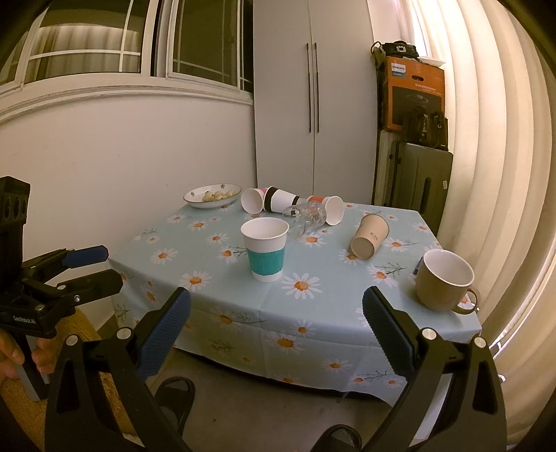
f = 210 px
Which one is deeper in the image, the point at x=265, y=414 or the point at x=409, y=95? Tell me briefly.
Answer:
The farther one is the point at x=409, y=95.
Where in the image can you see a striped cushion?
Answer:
I can't tell, because I don't see any striped cushion.
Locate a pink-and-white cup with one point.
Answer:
x=253, y=200
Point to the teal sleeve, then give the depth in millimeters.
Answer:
x=266, y=252, 318 mm
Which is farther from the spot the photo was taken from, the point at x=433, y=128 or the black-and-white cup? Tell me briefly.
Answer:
It's the point at x=433, y=128.
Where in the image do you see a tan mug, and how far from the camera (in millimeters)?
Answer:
x=443, y=280, 219 mm
